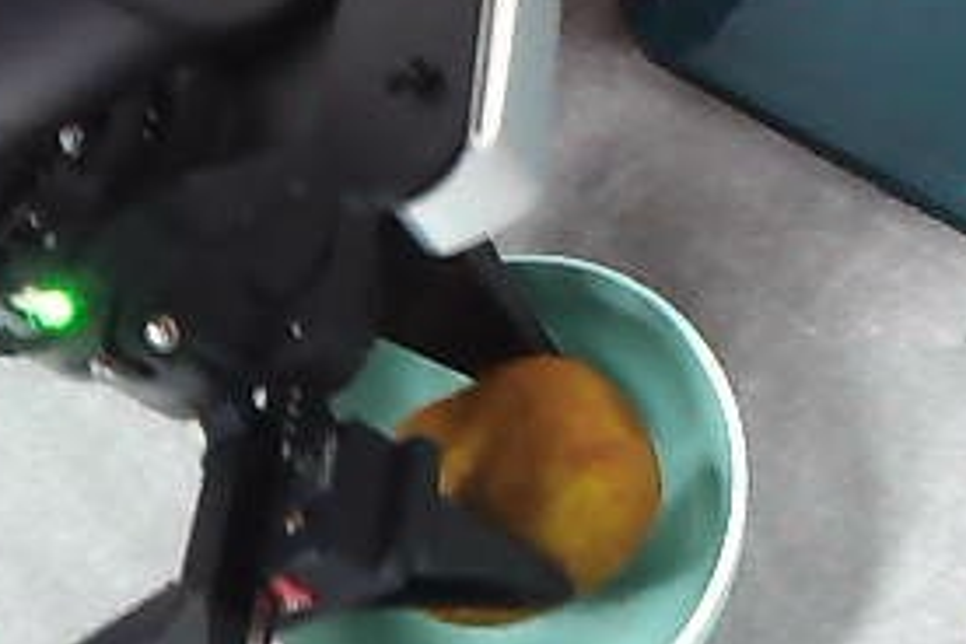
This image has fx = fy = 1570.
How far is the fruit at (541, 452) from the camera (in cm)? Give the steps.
Physical span ≈ 5.1 cm
Edges: (476, 387), (637, 548)
Span in pixels = √((637 - 476)² + (548 - 387)²) = 228 px
Distance from the camera = focal length × physical span / span in pixels = 1570 × 5.1 / 228 = 35.1 cm
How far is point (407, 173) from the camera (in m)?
0.25
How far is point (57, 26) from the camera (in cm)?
20.2
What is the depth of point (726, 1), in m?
0.47
